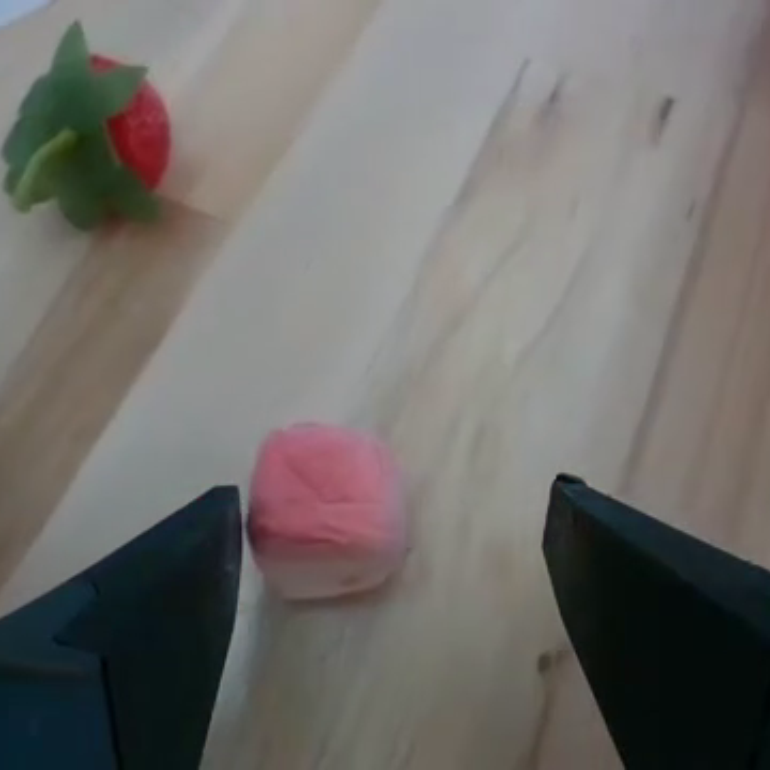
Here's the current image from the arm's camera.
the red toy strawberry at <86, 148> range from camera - 145 mm
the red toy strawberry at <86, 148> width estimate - 32 mm
